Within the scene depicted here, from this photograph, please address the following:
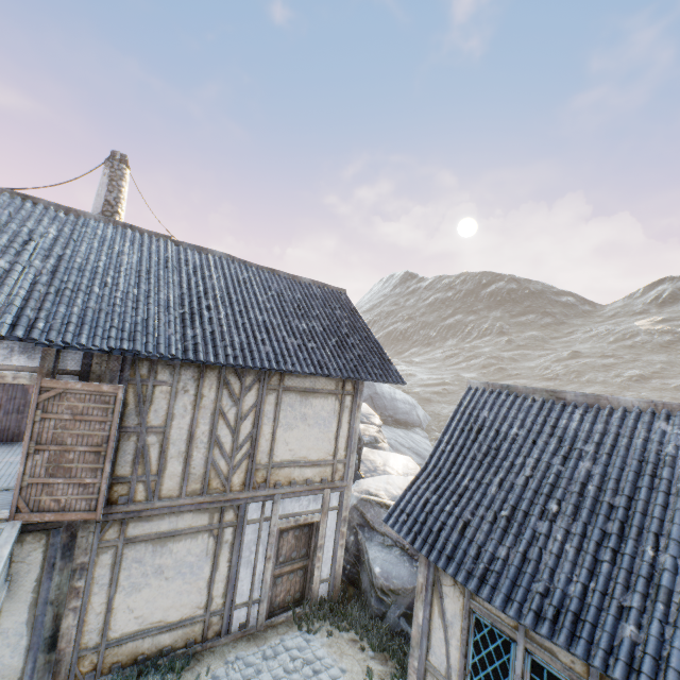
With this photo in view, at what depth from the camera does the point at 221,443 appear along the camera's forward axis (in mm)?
7148

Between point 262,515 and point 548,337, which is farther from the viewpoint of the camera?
point 548,337

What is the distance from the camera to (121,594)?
6.14 metres

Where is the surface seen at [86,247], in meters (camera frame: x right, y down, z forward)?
(-5.41, -1.98, 7.26)

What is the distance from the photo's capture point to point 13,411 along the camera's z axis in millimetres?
9180

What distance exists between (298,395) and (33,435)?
4750 millimetres

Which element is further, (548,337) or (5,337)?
(548,337)

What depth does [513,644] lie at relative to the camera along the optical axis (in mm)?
4910

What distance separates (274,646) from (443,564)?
4.57 m

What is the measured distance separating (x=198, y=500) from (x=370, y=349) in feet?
18.6

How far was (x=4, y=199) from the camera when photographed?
7.13 meters

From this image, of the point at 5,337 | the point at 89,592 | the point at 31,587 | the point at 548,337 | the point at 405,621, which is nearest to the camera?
the point at 5,337

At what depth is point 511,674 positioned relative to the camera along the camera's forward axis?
16.0ft

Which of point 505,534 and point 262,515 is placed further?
point 262,515

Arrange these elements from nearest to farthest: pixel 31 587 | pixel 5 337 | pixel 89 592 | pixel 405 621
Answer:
pixel 5 337, pixel 31 587, pixel 89 592, pixel 405 621

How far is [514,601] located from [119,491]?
6571 millimetres

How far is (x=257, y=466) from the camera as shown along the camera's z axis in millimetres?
7570

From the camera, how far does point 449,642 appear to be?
5.69 meters

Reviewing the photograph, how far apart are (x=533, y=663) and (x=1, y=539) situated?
24.8 ft

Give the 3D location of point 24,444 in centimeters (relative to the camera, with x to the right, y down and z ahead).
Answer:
(-491, 163, 530)

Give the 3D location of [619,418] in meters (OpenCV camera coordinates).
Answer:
(4.73, 1.32, 5.75)

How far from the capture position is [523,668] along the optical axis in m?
4.77

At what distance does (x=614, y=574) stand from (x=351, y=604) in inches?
249
